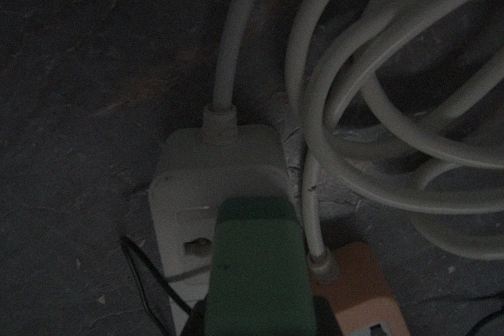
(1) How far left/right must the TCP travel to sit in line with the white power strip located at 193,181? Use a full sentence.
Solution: The lateral move that lines the hand up with the white power strip located at 193,181 is 2.2 centimeters to the left.
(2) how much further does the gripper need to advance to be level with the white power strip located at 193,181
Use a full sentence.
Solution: Looking down the gripper's axis, the fingertips are behind the white power strip located at 193,181 by 2.8 centimeters.
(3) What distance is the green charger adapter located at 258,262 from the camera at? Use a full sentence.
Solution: The green charger adapter located at 258,262 appears at a camera distance of 9.1 centimeters.
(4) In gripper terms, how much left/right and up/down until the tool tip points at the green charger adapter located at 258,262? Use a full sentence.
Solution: The planar move that aligns the end effector with the green charger adapter located at 258,262 is 0.0 centimeters to the left and 1.9 centimeters up.
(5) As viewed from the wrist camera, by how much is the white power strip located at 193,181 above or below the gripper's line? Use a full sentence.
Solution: Aligning the fingers with the white power strip located at 193,181, as seen in the wrist camera, takes a vertical move of 2.9 centimeters up.
